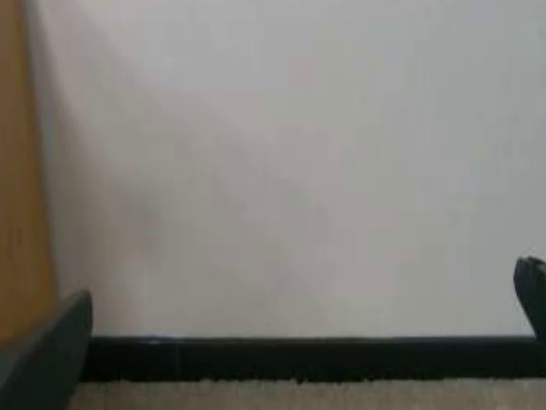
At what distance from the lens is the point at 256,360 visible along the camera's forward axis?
0.73 m

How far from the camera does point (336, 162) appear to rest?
2.150 feet

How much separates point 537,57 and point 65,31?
21.71 inches

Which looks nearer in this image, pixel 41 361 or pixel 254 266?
pixel 41 361

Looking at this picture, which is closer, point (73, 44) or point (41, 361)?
point (41, 361)

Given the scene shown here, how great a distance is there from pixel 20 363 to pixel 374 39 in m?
0.57

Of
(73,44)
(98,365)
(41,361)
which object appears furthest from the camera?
(98,365)

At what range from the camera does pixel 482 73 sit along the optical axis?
0.63 metres

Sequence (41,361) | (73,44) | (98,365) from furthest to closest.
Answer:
(98,365)
(73,44)
(41,361)

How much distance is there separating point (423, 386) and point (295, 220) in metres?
0.27

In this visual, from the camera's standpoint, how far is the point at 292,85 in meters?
0.63

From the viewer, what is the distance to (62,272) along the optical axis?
0.69 meters

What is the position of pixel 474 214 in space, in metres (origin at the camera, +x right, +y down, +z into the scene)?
(0.261, 0.009, 0.679)

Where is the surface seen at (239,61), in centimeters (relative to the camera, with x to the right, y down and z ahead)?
(-3.9, -12.5, 61.7)

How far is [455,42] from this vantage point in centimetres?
61.7

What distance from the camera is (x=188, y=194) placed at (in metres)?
0.66

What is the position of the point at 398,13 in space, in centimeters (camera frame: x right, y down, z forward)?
(14.3, -16.4, 60.6)

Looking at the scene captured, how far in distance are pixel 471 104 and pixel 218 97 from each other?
0.30m

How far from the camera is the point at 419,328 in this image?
2.388 ft

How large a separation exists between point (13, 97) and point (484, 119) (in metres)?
0.55

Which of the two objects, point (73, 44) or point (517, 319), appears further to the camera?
point (517, 319)

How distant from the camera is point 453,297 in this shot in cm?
71.4

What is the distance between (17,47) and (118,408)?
362 millimetres
